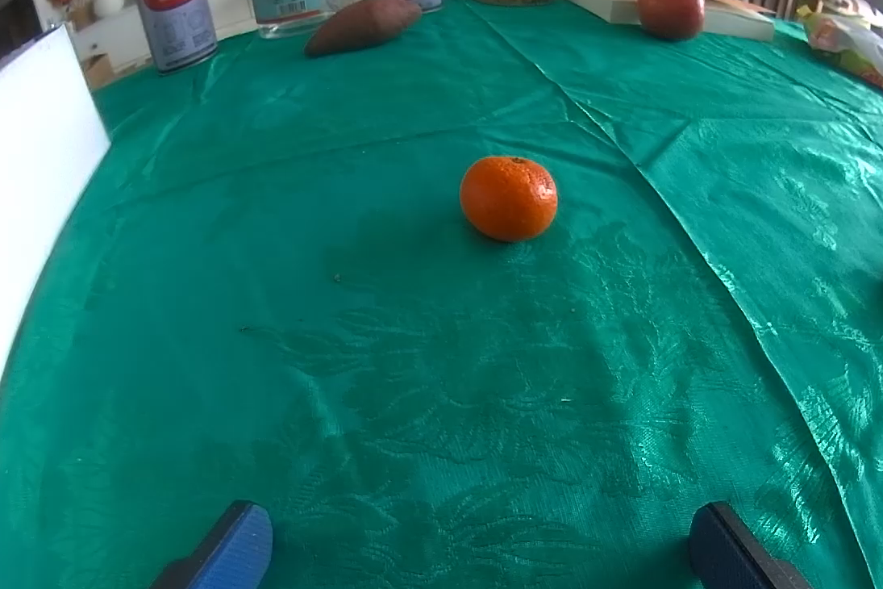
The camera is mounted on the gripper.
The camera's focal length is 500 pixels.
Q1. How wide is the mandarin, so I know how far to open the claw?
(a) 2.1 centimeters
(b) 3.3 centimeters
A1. b

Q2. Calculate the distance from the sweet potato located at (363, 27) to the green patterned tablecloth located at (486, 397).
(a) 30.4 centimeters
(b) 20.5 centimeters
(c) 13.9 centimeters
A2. a

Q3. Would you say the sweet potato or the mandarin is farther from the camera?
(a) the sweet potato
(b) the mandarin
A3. a

